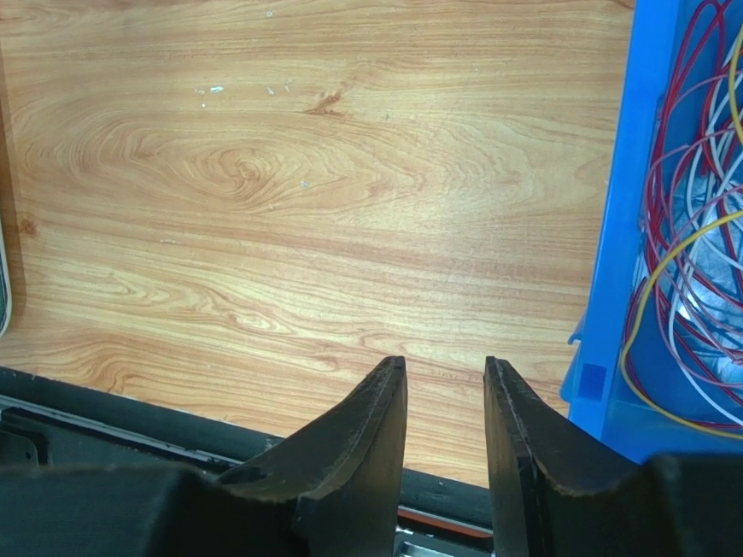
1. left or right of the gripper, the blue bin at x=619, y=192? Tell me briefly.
right
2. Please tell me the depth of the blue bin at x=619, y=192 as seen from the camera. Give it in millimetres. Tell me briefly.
About 153 mm from the camera.
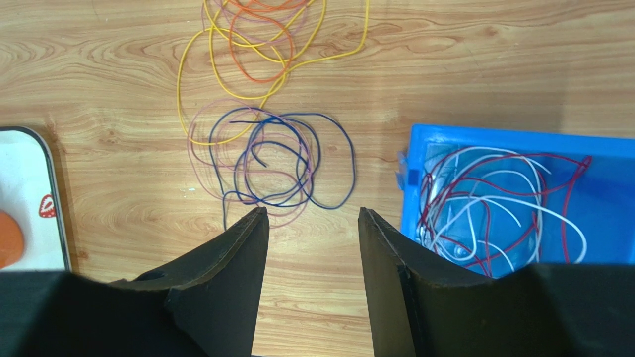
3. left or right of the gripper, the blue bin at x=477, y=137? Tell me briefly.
right
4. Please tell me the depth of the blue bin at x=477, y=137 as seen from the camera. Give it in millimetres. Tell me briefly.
About 206 mm from the camera.
